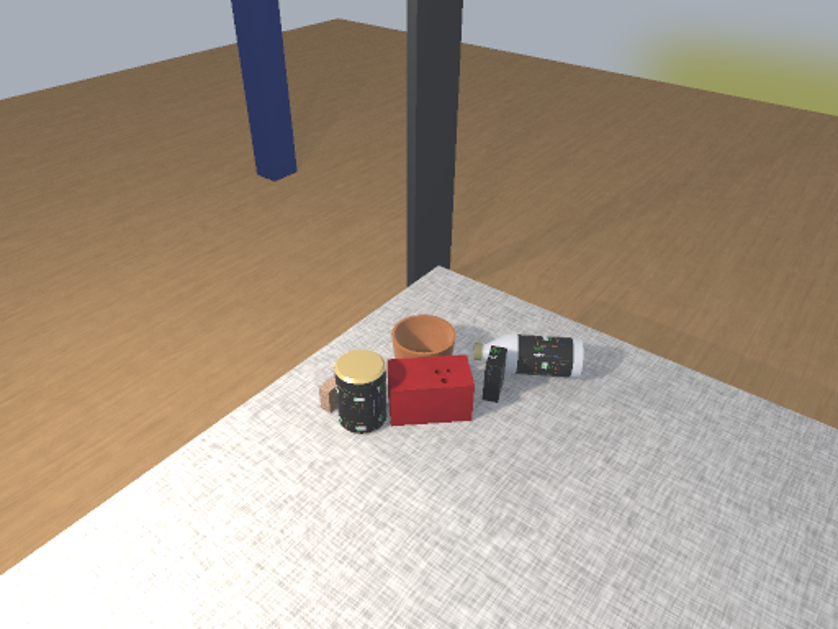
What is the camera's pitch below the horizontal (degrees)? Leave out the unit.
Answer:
36
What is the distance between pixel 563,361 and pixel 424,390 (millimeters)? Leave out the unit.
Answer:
244
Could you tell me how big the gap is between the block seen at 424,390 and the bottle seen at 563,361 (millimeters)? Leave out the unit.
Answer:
45
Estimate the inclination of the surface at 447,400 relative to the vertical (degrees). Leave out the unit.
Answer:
0
